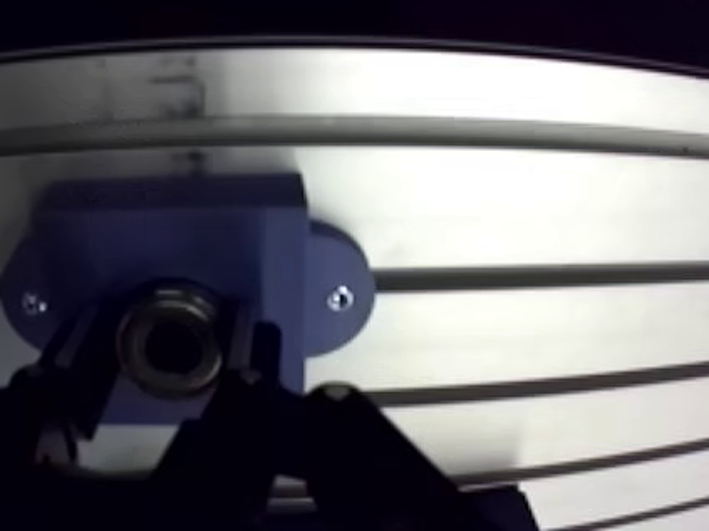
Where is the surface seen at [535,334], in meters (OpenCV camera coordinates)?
(0.066, 0.025, 0.227)

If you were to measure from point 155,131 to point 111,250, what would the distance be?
3.8cm

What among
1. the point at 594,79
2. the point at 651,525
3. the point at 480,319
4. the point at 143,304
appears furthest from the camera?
the point at 651,525

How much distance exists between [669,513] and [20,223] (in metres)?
0.34

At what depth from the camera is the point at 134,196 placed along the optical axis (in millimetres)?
167

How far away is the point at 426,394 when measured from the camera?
0.24 m

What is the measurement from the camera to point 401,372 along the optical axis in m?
0.23

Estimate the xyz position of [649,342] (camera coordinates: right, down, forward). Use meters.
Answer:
(0.120, 0.031, 0.239)

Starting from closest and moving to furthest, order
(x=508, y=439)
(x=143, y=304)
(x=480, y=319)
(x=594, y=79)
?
(x=143, y=304) < (x=594, y=79) < (x=480, y=319) < (x=508, y=439)

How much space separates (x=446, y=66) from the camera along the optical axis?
0.582 feet

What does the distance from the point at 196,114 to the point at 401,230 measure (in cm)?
7.1

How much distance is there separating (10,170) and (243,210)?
76mm

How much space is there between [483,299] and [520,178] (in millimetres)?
44

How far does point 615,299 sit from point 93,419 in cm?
18.2

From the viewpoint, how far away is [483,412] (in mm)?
244

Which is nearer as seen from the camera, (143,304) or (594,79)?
(143,304)

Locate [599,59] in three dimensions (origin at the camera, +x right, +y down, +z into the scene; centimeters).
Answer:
(7.8, -6.4, 18.4)

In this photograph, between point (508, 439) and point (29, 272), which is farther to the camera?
point (508, 439)

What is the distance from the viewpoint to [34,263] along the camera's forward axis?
18.0 centimetres

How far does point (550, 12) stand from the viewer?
17.7cm

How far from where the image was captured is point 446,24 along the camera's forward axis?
6.88 inches

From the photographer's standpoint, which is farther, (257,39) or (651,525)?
(651,525)

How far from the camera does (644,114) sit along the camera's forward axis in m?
0.19
